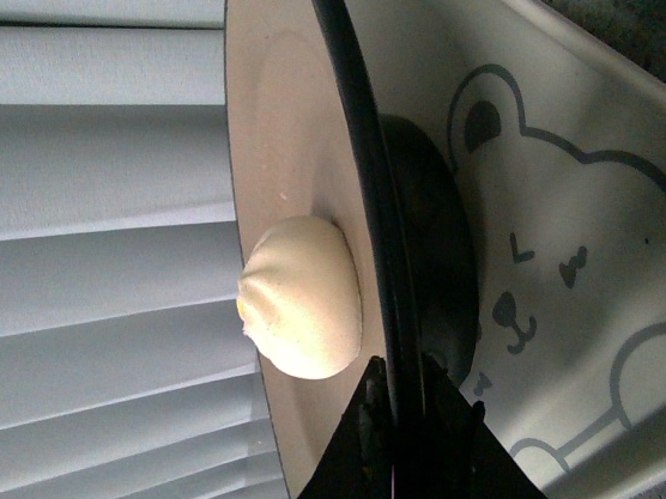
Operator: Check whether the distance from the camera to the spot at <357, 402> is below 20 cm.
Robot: yes
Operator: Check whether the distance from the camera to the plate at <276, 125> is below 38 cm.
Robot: yes
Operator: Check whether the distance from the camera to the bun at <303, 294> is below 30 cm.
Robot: yes
